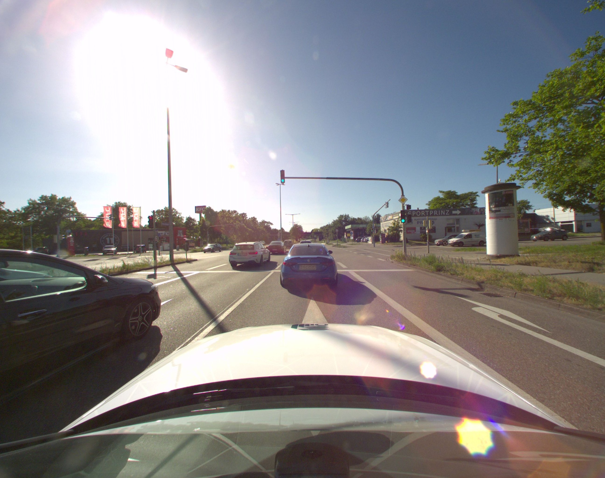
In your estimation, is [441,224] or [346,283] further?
[441,224]

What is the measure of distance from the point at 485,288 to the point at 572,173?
268 inches

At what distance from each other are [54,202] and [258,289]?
9283 cm

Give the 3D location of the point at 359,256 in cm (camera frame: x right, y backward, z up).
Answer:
(447, -1934, -162)

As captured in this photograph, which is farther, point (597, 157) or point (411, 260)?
point (411, 260)

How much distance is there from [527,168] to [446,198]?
60.8m

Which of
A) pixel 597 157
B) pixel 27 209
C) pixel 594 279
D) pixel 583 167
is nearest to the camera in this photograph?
pixel 594 279

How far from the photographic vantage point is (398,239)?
44095 mm

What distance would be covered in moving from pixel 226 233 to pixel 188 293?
69.2m

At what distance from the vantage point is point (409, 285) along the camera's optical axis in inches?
297

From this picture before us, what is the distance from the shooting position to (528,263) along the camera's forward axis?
987cm

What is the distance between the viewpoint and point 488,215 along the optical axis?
1295 centimetres

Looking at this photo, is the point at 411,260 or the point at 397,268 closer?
the point at 397,268

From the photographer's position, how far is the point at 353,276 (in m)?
9.11

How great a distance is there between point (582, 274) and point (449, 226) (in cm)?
4002

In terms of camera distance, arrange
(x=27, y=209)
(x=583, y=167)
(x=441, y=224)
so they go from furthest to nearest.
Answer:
(x=27, y=209)
(x=441, y=224)
(x=583, y=167)

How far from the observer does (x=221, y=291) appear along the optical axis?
271 inches

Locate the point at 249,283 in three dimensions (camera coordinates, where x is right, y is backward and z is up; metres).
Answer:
(-2.02, -7.97, -1.60)

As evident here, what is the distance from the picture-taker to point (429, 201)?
249 feet

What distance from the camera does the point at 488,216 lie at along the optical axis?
42.5ft

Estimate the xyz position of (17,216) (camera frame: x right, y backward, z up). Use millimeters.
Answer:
(-79496, -62120, 5803)

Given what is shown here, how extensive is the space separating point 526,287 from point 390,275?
4185mm

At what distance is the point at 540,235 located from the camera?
32398 mm
